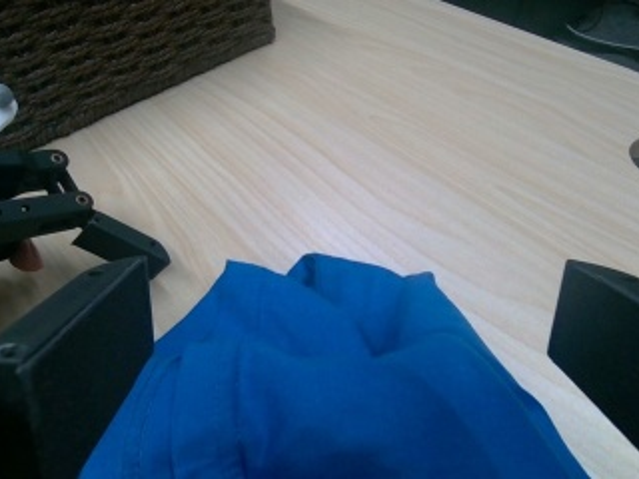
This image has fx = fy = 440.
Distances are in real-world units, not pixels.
distance from the spot at pixel (548, 184) to the spot at pixel (234, 292) is roughly 19.1cm
Between the spot at pixel (92, 414) and the spot at pixel (548, 184), the one that lies farther from the camera is the spot at pixel (548, 184).
The camera sees the spot at pixel (116, 166) at a depth of 27.4cm.
The spot at pixel (112, 164) is more remote from the camera than the spot at pixel (234, 292) by 8.0cm.
The 3D distance between the spot at pixel (162, 322) and the spot at pixel (116, 166) comes to 12.5cm.
From the look of it, the spot at pixel (162, 322) is 20.3cm from the camera.
